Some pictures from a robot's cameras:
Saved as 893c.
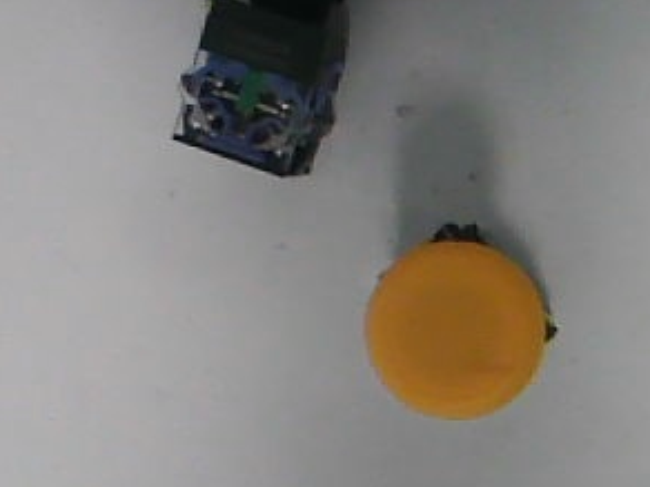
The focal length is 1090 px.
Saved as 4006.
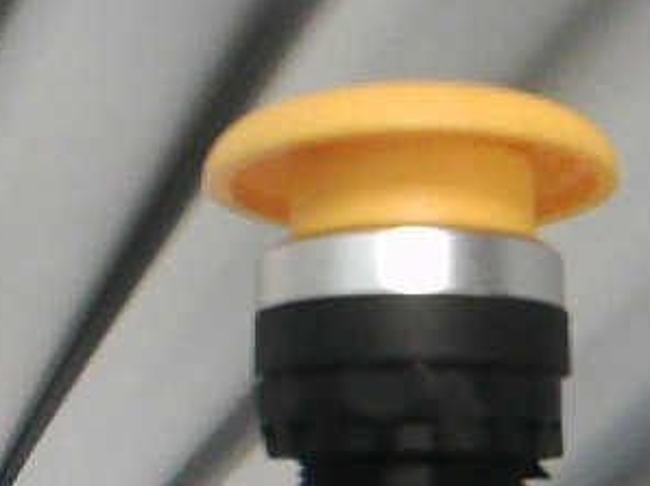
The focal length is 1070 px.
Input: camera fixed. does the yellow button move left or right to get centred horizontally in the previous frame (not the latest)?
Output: left
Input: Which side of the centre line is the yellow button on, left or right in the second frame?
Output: right
